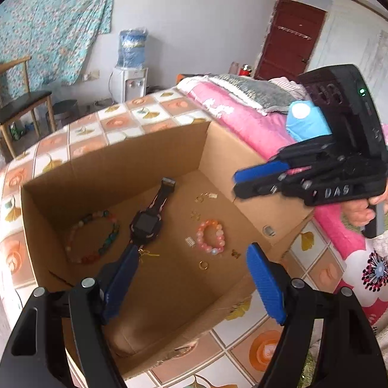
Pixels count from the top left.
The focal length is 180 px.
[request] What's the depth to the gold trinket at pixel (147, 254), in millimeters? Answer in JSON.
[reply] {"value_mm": 237}
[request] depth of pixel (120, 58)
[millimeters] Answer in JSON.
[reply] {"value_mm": 1191}
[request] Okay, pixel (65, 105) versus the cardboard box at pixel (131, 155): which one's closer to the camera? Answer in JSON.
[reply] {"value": "cardboard box at pixel (131, 155)"}
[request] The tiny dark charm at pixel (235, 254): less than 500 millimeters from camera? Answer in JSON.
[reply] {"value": true}
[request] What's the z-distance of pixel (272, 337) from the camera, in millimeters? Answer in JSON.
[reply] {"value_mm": 182}
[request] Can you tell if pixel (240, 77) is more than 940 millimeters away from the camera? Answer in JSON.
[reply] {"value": false}
